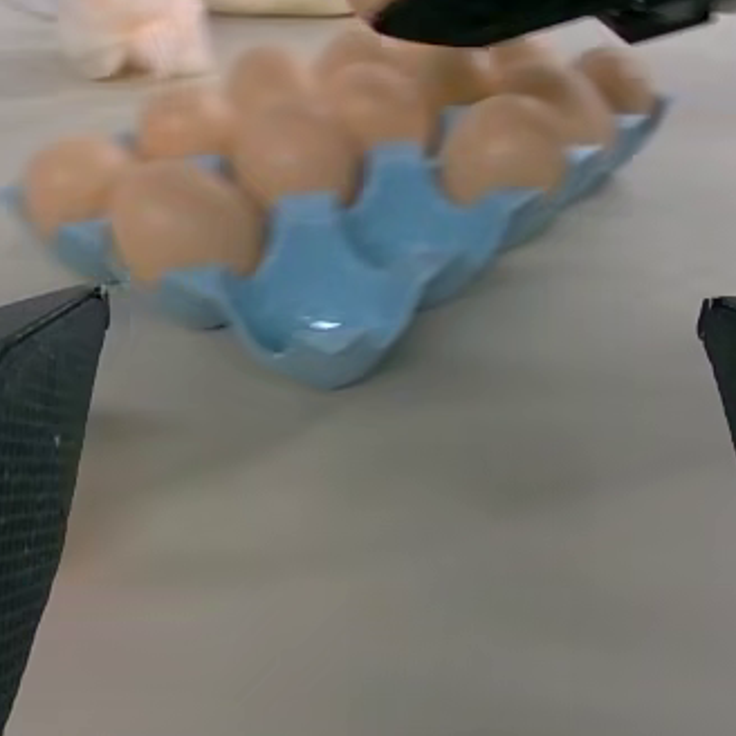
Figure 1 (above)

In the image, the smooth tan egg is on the left.
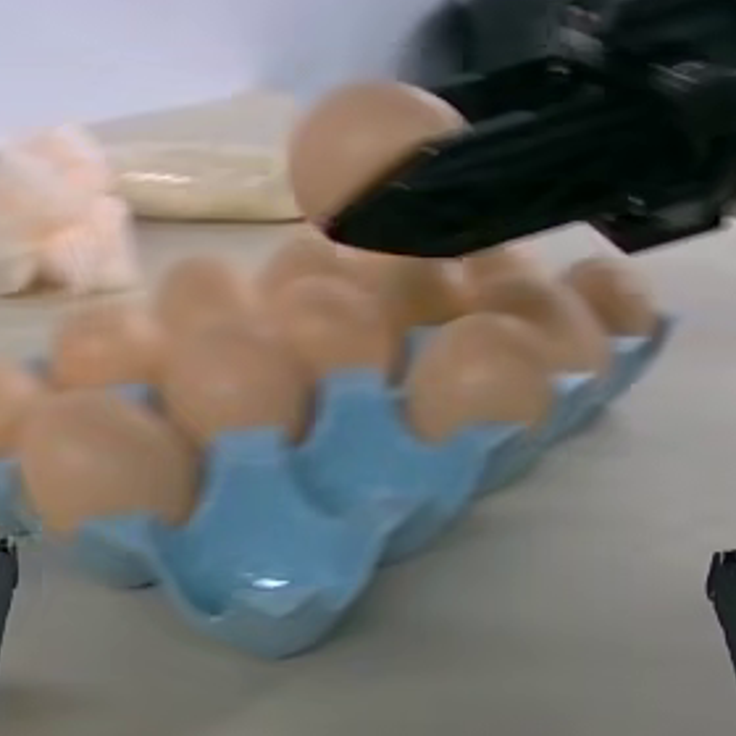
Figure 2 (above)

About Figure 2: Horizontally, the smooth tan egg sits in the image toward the left.
